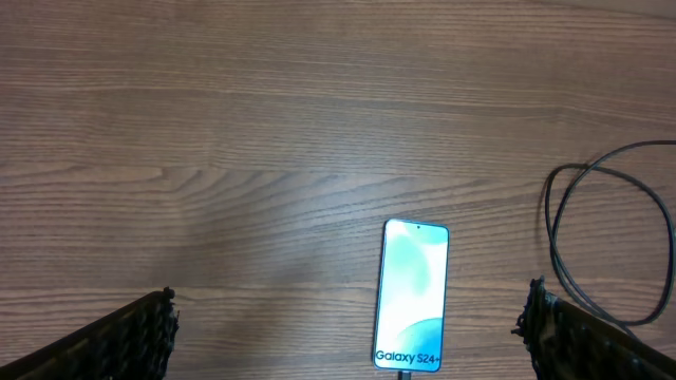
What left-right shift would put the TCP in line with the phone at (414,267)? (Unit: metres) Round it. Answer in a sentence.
To line the gripper up with the phone at (414,267), it needs to move 0.08 m to the right.
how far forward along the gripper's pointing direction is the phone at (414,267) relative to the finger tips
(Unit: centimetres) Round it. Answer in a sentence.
The remaining forward travel before the fingers are even with the phone at (414,267) is 23 cm.
